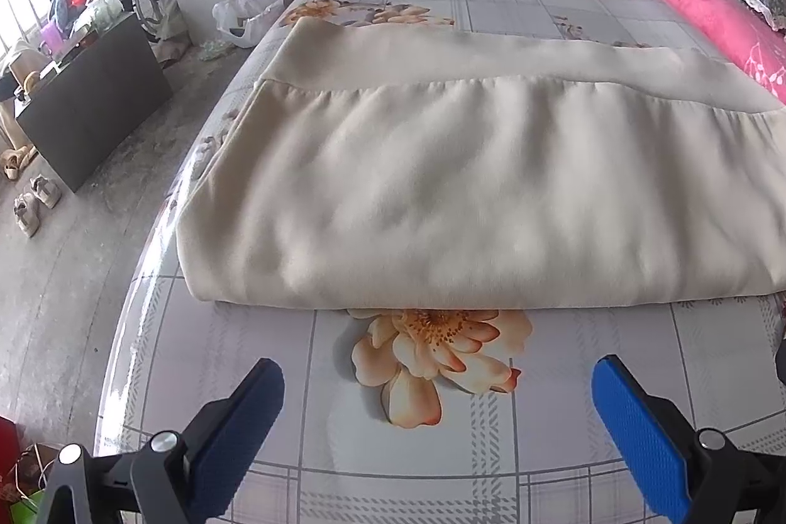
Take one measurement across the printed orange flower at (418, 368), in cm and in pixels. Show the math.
Actual size ≈ 7.8 cm
Edge pixels: (354, 368), (514, 368)
Size in pixels = 514 - 354 = 160 px
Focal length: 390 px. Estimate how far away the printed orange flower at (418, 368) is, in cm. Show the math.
Depth = focal length × actual size / size in pixels = 390 × 7.8 / 160 = 19.0 cm
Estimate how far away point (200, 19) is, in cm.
123.8
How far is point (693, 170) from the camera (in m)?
0.213
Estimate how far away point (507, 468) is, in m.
0.154
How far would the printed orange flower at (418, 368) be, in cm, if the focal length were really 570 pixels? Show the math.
Depth = focal length × actual size / size in pixels = 570 × 7.8 / 160 = 27.8 cm
